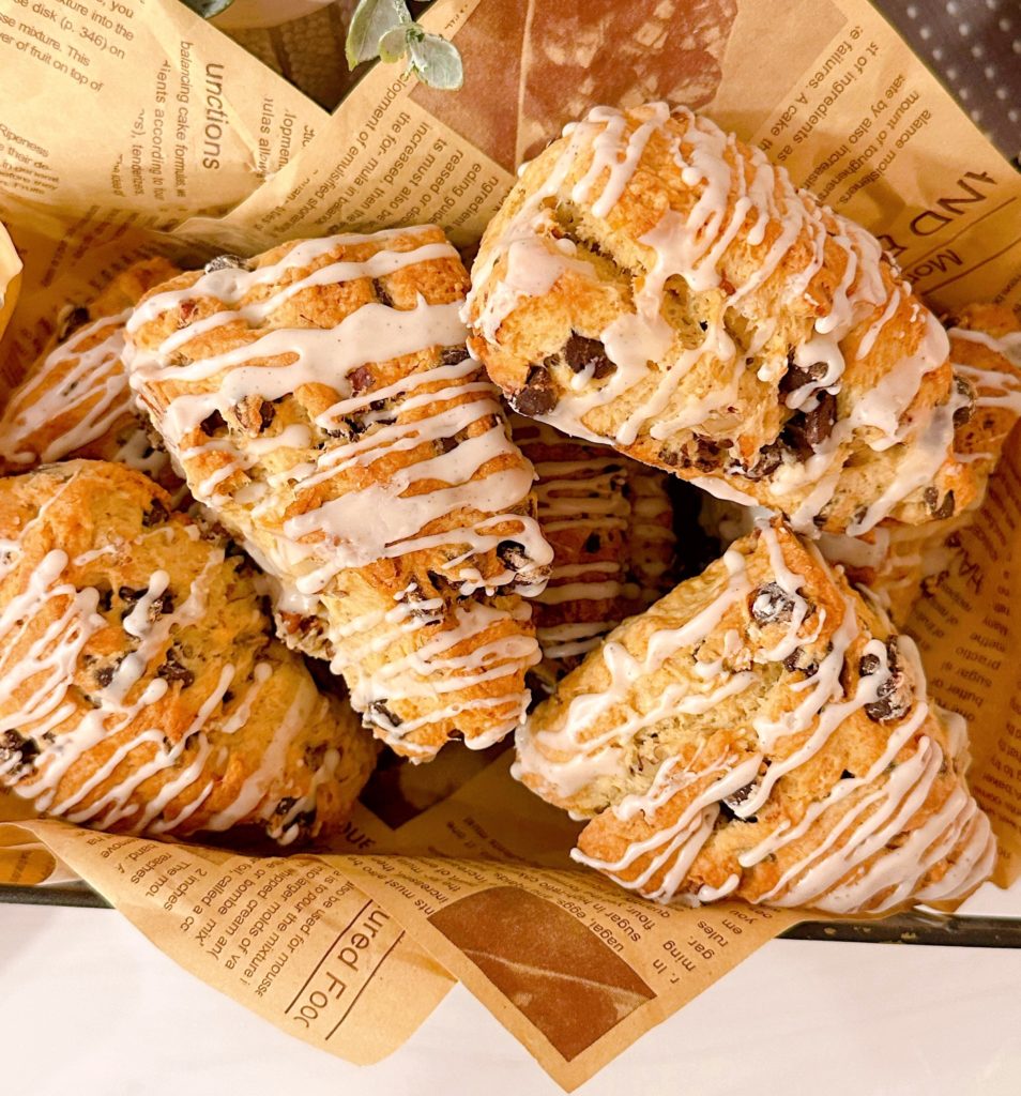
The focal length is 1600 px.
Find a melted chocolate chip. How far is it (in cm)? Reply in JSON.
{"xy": [888, 687], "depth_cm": 30.4}
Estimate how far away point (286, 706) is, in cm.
33.6
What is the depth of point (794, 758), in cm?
30.5
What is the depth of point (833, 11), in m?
0.296
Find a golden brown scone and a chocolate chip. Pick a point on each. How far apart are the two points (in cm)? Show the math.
Golden brown scone: at (361, 468), depth ≈ 29.5 cm
Chocolate chip: at (810, 426), depth ≈ 29.1 cm
Offset across the image ≈ 8.3 cm
Depth offset = 29.5 − 29.1 = 0.4 cm
Distance = √(offset across the image² + depth offset²) = √(8.3² + 0.4²) = 8.3 cm
